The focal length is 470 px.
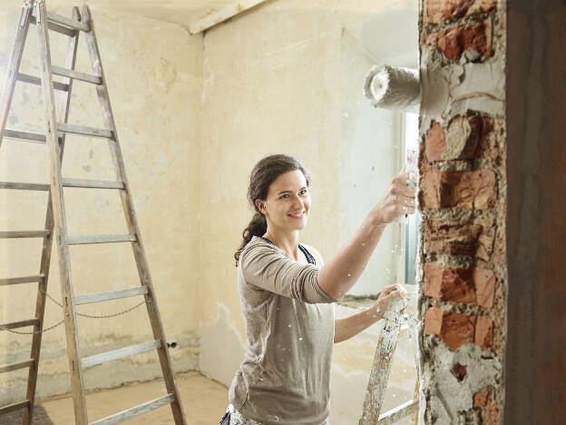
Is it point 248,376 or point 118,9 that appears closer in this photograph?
point 248,376

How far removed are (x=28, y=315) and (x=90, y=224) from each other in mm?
768

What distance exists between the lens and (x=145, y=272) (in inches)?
90.1

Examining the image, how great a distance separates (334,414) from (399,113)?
1849mm

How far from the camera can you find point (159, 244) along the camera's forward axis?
3.91 metres

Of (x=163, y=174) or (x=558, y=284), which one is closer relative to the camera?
(x=558, y=284)

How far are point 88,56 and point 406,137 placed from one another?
2431 millimetres

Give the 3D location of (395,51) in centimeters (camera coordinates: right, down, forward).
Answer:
(64, -92, 268)

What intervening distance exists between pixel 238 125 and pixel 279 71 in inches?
24.0

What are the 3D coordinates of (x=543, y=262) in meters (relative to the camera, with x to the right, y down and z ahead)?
(0.49, 0.10, 0.88)

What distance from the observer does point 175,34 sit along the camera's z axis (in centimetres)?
398

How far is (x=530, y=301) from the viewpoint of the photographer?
868mm

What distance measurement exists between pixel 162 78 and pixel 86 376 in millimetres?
2447

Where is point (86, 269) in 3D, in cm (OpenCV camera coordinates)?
(-151, 43, 359)

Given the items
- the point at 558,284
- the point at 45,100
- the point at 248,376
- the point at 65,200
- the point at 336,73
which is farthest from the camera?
the point at 65,200

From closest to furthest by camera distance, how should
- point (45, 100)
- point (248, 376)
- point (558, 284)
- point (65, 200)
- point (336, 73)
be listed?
1. point (558, 284)
2. point (248, 376)
3. point (45, 100)
4. point (336, 73)
5. point (65, 200)

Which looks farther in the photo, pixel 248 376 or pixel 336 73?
pixel 336 73

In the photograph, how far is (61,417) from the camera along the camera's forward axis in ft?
10.4

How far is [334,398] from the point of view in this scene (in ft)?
9.20

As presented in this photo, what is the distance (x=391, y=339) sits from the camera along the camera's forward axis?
5.18 feet

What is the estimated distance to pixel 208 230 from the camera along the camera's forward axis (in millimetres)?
4031

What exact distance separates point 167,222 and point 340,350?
1917 millimetres

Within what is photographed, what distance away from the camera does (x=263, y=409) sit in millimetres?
1404
